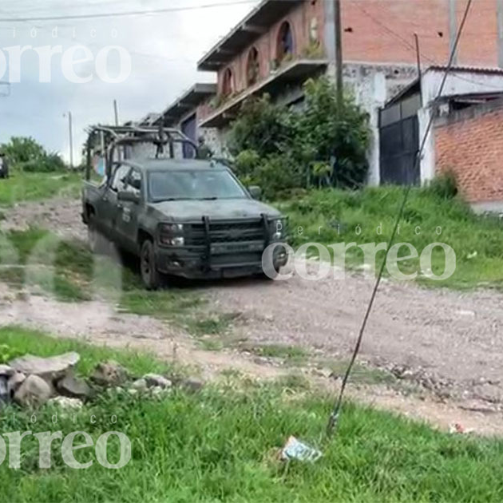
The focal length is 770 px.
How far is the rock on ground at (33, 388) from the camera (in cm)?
455.1
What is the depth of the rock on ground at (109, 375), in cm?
483.2
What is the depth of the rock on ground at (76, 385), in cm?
469.5
